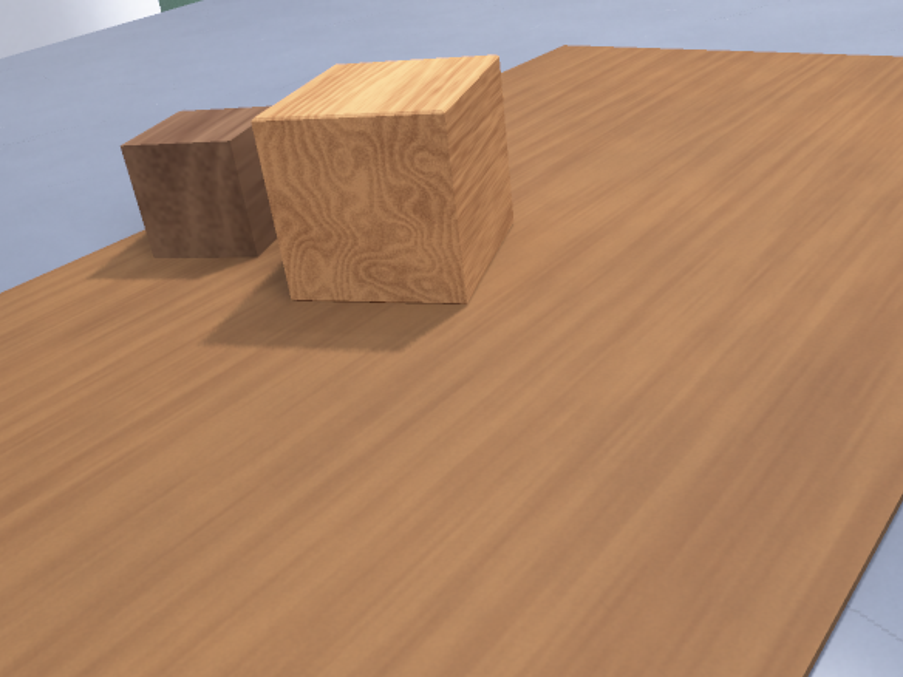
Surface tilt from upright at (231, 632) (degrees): 90°
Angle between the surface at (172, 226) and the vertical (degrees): 0°
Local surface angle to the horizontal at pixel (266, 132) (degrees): 90°
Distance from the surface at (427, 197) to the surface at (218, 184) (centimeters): 8.4 centimeters
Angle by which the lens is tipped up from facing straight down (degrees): 62°
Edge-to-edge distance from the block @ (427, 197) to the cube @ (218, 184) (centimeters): 2.6 centimeters
